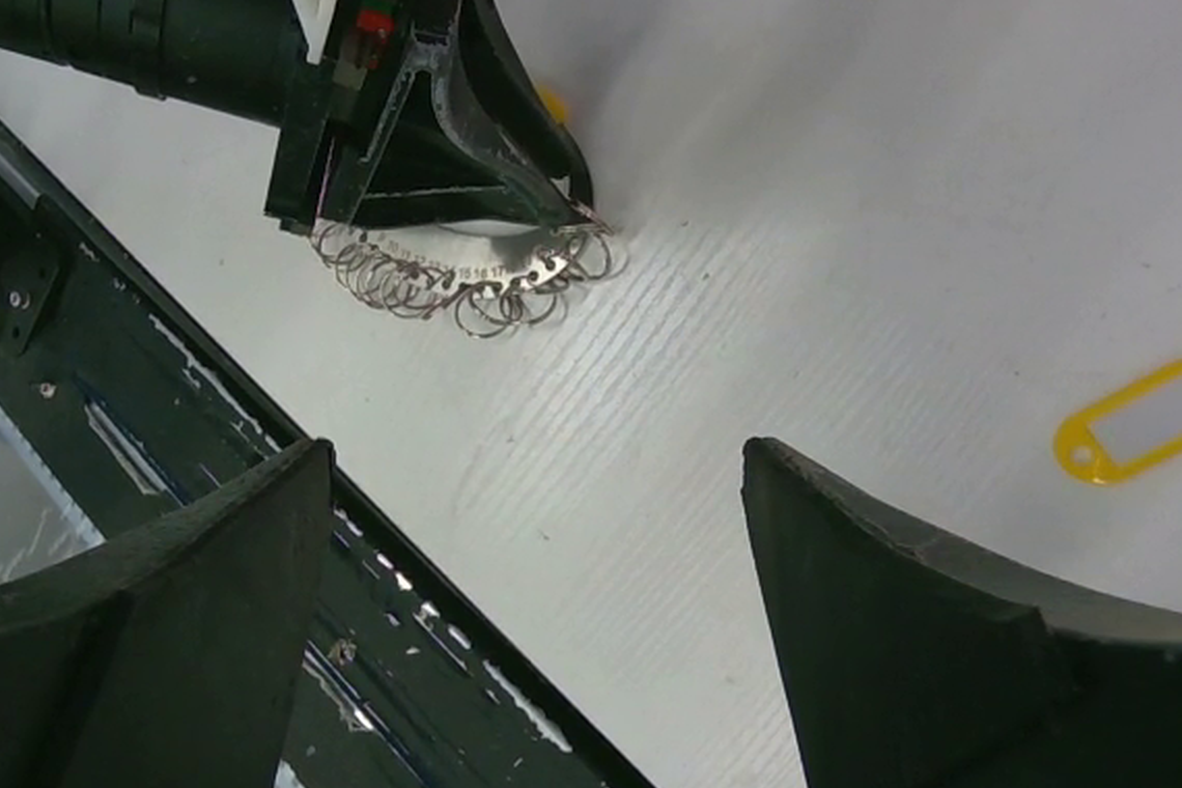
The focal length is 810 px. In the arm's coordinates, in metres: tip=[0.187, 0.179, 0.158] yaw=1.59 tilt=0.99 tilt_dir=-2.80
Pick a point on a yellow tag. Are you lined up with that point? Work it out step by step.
Yellow tag: pixel (1149, 421)
Going straight down, the gripper lands at: (729, 419)
Gap right in the picture ≈ 0.122 m
Gap up in the picture ≈ 0.001 m
Picture right, in the arm's axes = (cos(yaw), sin(yaw)) = (cos(1.59), sin(1.59)) = (-0.019, 1.000)
Picture up, in the arm's axes = (-sin(yaw), cos(yaw)) = (-1.000, -0.019)
Move = gap right × picture right + gap up × picture up = 0.122 × (-0.019, 1.000) + 0.001 × (-1.000, -0.019) = (-0.003, 0.122) m
New position = tip + move = (0.187, 0.179) + (-0.003, 0.122) = (0.184, 0.301) m
Length of the move = √((-0.003)² + 0.122²) = 0.122 m
Lined up (within 0.02 m)? 0.122 ≥ 0.02, so no
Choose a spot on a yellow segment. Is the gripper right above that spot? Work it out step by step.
Yellow segment: pixel (1079, 451)
Going straight down, the gripper lands at: (729, 419)
Gap right in the picture ≈ 0.105 m
Gap up in the picture ≈ -0.008 m
Picture right, in the arm's axes = (cos(yaw), sin(yaw)) = (cos(1.59), sin(1.59)) = (-0.019, 1.000)
Picture up, in the arm's axes = (-sin(yaw), cos(yaw)) = (-1.000, -0.019)
Move = gap right × picture right + gap up × picture up = 0.105 × (-0.019, 1.000) + (-0.008) × (-1.000, -0.019) = (0.006, 0.105) m
New position = tip + move = (0.187, 0.179) + (0.006, 0.105) = (0.193, 0.284) m
Length of the move = √(0.006² + 0.105²) = 0.105 m
Lined up (within 0.02 m)? 0.105 ≥ 0.02, so no
